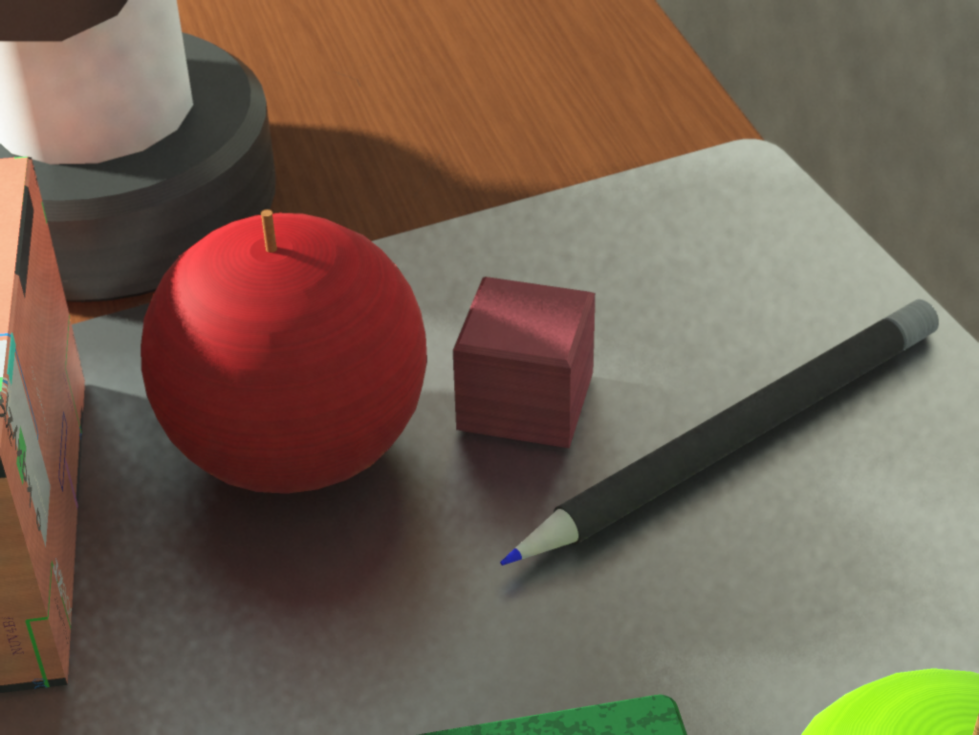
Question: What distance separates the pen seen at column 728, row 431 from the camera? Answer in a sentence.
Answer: The camera sees the pen seen at column 728, row 431 at a depth of 0.420 m.

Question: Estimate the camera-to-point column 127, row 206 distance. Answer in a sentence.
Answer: Point column 127, row 206 is at a depth of 0.458 m.

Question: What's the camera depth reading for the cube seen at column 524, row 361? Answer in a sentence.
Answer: The cube seen at column 524, row 361 has a depth from the camera of 0.412 m.

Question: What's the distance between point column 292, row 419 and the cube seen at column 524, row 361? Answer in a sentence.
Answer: The actual distance between point column 292, row 419 and the cube seen at column 524, row 361 is close to 0.062 m.

